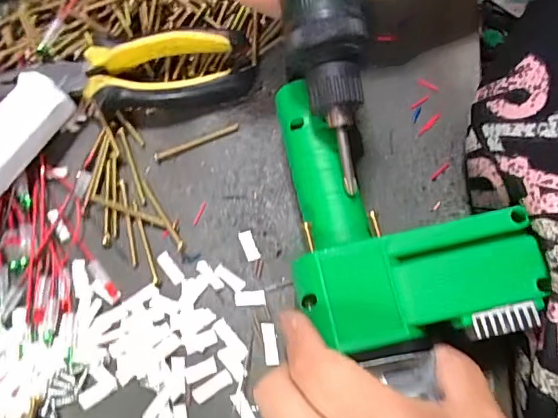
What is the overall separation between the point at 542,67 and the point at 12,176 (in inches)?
11.59

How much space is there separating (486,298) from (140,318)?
0.184m

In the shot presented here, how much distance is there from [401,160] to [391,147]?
11mm

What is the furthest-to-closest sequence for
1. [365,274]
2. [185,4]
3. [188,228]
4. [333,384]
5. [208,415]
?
1. [185,4]
2. [188,228]
3. [208,415]
4. [365,274]
5. [333,384]

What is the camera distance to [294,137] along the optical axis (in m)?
0.261

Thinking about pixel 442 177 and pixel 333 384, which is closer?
pixel 333 384

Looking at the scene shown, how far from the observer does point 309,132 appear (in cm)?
25.6

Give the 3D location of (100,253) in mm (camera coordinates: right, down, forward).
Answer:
(-107, 27, 288)

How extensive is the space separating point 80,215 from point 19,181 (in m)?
0.042

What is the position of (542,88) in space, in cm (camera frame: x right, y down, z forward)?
(12.4, -5.7, 22.6)

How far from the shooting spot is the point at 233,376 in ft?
0.827

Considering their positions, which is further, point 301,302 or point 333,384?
point 301,302

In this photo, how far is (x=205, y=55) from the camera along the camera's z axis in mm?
327

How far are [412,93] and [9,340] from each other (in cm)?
28.6

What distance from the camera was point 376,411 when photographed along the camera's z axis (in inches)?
6.92

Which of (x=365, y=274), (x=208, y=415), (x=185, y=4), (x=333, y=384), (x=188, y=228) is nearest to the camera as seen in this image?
(x=333, y=384)

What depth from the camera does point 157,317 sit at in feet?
0.878

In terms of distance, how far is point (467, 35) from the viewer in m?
0.331

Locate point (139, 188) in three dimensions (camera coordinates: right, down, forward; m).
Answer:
(-0.087, -0.012, 0.301)

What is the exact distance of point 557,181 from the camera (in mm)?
211

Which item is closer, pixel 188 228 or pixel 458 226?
pixel 458 226

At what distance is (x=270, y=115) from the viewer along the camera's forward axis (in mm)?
311

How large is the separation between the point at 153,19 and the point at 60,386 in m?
0.241
